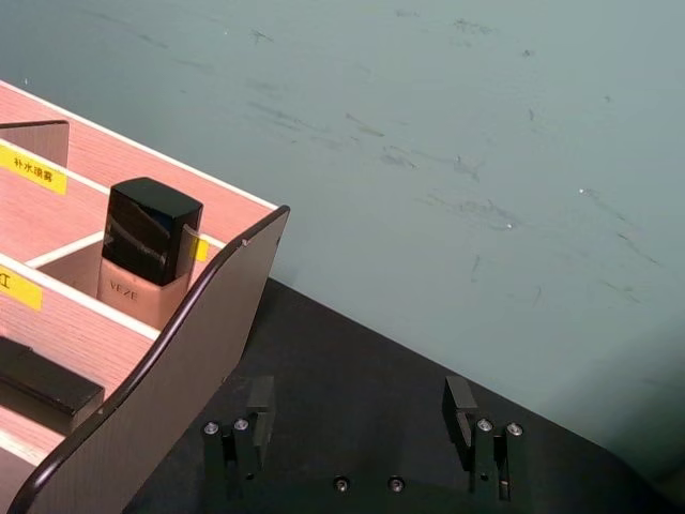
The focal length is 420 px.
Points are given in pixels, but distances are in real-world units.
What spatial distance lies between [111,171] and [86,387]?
158 millimetres

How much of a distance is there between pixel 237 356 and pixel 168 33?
1.068ft

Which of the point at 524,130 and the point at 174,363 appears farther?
the point at 524,130

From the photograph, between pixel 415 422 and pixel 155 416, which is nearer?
pixel 155 416

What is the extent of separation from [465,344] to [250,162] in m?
0.288

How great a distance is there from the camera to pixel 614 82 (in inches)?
12.54

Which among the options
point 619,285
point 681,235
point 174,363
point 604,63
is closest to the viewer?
point 174,363

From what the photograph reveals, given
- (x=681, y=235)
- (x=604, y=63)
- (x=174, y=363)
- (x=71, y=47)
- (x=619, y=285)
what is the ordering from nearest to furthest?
(x=174, y=363) < (x=604, y=63) < (x=681, y=235) < (x=619, y=285) < (x=71, y=47)

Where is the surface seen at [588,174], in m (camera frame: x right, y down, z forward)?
(0.205, -0.069, 0.345)

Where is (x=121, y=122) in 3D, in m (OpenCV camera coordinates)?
(-0.243, -0.150, 0.465)

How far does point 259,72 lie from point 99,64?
0.192 metres

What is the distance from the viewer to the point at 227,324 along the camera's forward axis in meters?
0.251

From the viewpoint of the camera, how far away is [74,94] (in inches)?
18.56

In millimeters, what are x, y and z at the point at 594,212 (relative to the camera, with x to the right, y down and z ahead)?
(215, -38, 353)

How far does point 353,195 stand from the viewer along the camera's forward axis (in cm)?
41.2

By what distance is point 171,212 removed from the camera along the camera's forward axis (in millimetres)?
196

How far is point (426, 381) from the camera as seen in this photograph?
1.288 ft

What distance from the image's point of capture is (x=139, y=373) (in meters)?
0.165

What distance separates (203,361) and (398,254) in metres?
0.233

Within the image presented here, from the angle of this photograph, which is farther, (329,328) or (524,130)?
(329,328)

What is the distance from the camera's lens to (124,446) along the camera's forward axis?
0.179 metres

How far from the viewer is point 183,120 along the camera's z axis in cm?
44.1

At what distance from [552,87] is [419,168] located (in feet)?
0.403
